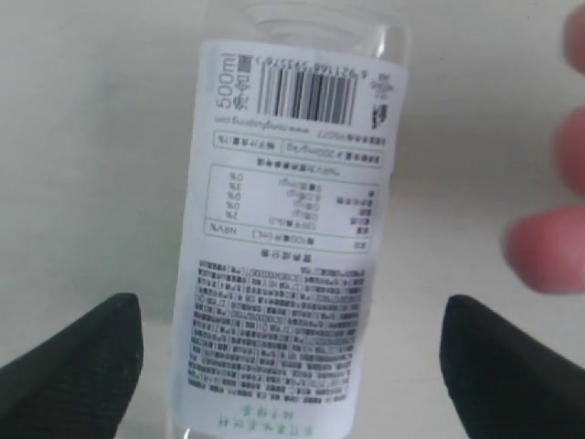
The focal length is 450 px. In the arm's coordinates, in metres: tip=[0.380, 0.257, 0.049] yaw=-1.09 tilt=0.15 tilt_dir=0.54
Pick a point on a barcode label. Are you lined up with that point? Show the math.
Barcode label: at (307, 95)
Where the gripper would land: (288, 312)
Error right in the picture ~ 0.003 m
Error up in the picture ~ 0.058 m
Picture right, in the arm's axes = (cos(yaw), sin(yaw)) = (cos(-1.09), sin(-1.09)) = (0.462, -0.887)
Picture up, in the arm's axes = (-sin(yaw), cos(yaw)) = (0.887, 0.462)
Move = error right * picture right + error up * picture up = 0.003 * (0.462, -0.887) + 0.058 * (0.887, 0.462) = (0.053, 0.024) m
Goal = tip + move = (0.380, 0.257) + (0.053, 0.024) = (0.433, 0.281) m
Length of the move = sqrt(0.053**2 + 0.024**2) = 0.058 m
Lined up (within 0.02 m)? 0.058 >= 0.02, so no
